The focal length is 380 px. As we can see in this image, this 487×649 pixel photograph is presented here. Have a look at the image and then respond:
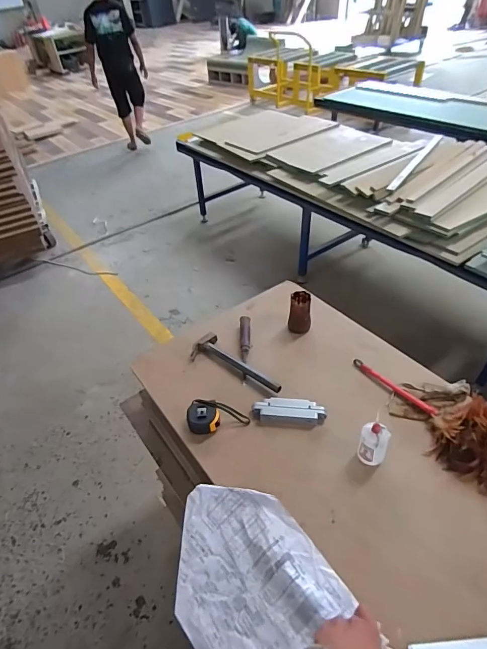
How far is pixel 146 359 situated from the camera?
1098 mm

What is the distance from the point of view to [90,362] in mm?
2192

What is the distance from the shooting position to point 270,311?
119.4 cm

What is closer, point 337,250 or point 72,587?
point 72,587

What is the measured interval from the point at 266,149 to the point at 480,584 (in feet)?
8.221

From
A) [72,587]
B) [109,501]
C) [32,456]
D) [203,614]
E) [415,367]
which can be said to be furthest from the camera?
[32,456]

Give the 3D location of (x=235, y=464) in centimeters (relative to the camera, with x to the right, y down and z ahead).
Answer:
(-1.9, 32.0, 83.6)

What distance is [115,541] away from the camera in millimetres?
1458

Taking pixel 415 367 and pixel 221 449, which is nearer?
pixel 221 449

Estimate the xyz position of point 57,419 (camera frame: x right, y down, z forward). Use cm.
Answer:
(-99.1, 51.1, 194.1)

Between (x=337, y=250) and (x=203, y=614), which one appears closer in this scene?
(x=203, y=614)

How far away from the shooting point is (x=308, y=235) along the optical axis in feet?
8.129

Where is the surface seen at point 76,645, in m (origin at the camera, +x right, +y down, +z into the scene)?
(-0.583, 1.124, 1.203)

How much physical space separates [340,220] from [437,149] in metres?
0.601

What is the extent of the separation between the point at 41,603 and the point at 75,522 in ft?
0.996

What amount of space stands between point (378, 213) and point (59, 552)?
2.021 meters

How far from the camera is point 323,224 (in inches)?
97.65

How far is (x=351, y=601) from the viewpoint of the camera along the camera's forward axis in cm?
59.8

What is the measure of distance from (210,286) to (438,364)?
4.993 ft

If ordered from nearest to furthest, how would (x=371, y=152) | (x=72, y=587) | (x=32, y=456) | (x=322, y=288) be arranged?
(x=72, y=587) < (x=32, y=456) < (x=371, y=152) < (x=322, y=288)

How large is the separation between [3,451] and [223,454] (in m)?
1.545

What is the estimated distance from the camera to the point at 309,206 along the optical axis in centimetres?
223.4

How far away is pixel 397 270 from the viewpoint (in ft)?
8.076
